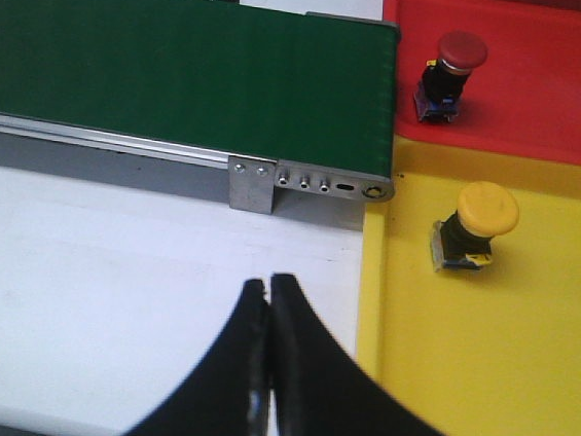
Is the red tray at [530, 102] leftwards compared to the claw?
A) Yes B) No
B)

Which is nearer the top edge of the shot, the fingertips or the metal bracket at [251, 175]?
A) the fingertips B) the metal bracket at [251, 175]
B)

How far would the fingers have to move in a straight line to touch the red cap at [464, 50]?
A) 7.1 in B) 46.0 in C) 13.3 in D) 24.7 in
C)

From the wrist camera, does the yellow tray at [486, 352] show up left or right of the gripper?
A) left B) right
B)

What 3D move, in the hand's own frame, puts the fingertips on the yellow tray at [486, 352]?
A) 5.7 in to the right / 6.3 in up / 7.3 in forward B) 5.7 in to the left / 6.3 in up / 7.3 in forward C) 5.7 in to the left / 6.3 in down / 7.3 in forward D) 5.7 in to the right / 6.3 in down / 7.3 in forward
D)

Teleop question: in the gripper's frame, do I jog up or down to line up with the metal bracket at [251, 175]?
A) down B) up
A)

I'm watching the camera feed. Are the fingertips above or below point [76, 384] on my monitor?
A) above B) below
A)

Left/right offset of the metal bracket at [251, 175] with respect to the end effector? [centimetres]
1.4 cm to the left

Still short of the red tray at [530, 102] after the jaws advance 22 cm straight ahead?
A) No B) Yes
B)

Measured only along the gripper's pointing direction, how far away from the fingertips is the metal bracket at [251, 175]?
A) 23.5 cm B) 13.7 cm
A)

